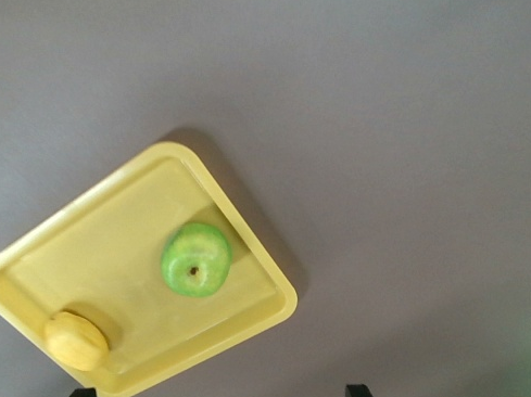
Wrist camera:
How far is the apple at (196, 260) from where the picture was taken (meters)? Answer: 0.440
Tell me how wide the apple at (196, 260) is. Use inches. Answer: 2.8
